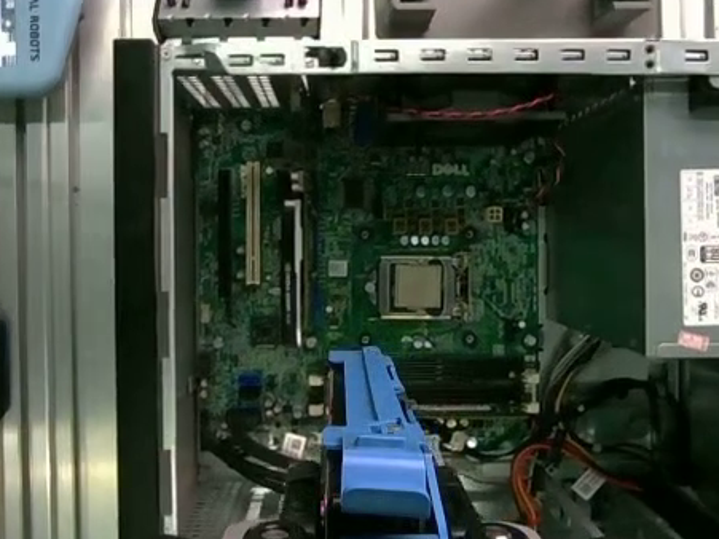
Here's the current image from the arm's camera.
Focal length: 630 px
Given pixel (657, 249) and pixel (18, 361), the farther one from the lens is pixel (18, 361).
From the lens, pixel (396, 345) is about 454 millimetres away.
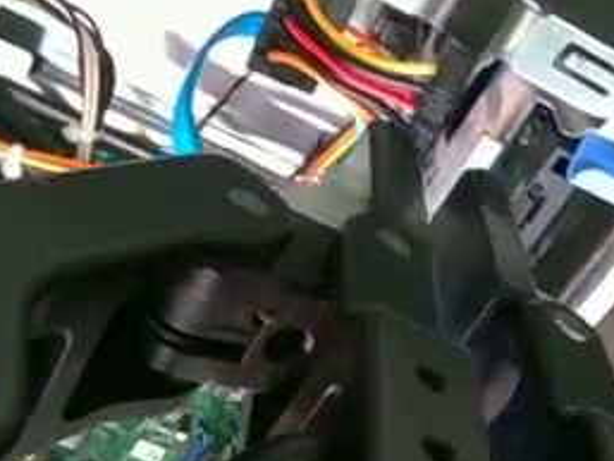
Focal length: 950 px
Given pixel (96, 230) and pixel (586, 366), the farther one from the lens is pixel (586, 366).
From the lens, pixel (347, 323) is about 101 millimetres away.
